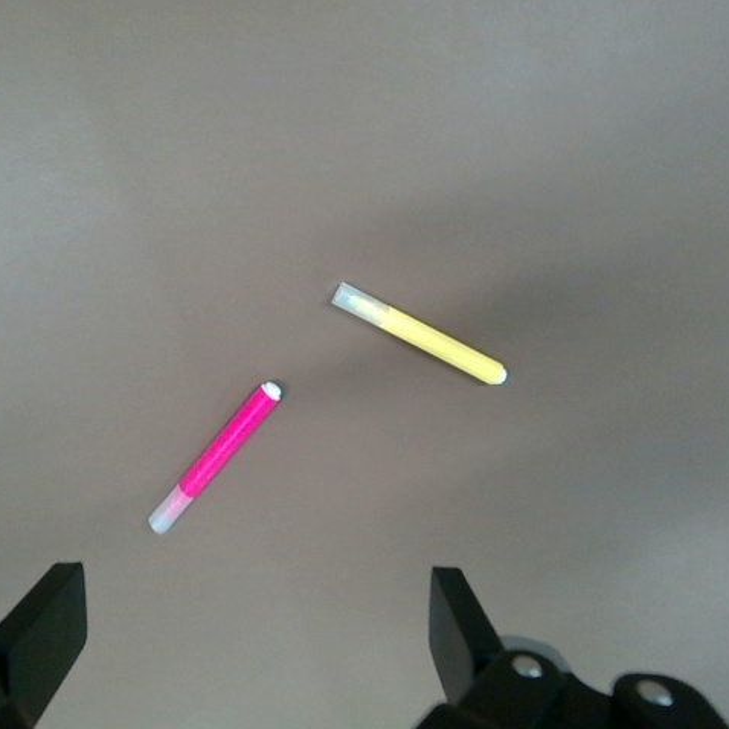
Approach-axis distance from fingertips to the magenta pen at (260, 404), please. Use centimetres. Around 23.1cm
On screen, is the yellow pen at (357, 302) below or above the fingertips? Above
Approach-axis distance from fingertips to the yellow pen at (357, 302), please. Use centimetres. Around 22.7cm
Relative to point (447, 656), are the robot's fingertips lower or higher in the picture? Higher
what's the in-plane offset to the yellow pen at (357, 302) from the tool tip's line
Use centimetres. 4.8cm right, then 7.4cm up
